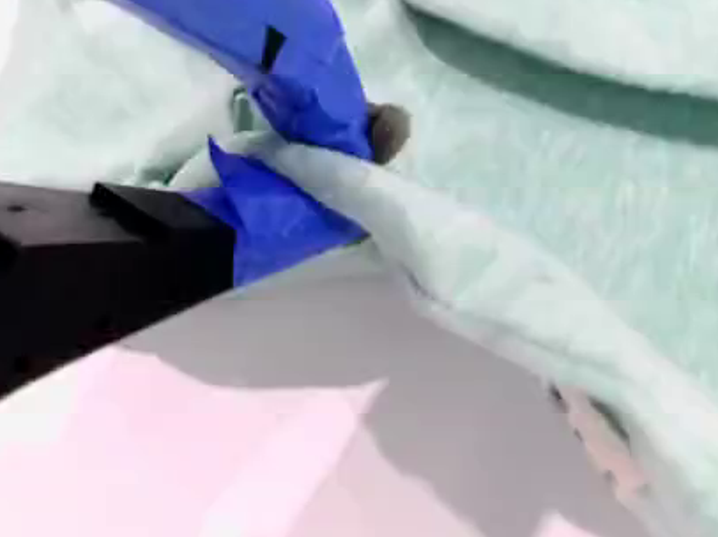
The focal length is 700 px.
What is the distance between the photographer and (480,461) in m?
0.125

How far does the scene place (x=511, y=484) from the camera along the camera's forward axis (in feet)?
0.394

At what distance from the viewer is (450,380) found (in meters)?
0.135

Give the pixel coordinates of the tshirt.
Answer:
(672, 226)

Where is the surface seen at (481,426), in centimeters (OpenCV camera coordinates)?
(2.3, 2.9, 12.8)

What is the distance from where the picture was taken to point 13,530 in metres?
0.181

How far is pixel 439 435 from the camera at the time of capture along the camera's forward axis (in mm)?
132

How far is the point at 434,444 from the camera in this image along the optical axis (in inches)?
5.18

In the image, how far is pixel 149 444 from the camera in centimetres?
17.0

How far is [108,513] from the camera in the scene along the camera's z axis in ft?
0.548
